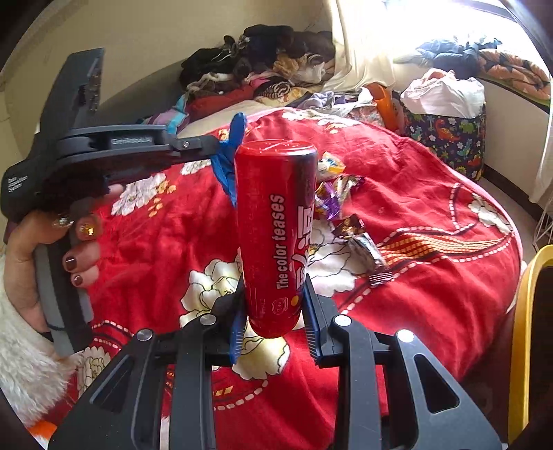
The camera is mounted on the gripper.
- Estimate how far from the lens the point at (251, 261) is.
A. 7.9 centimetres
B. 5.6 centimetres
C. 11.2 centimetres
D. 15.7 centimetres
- A
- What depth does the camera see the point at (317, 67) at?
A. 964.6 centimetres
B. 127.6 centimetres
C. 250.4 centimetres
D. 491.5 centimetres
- B
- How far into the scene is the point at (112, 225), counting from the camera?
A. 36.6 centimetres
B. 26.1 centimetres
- A
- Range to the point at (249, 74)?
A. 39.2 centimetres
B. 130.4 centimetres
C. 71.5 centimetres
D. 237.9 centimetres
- B
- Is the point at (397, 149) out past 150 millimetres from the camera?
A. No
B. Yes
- B
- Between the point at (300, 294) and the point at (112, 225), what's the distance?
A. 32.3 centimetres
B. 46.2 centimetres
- B
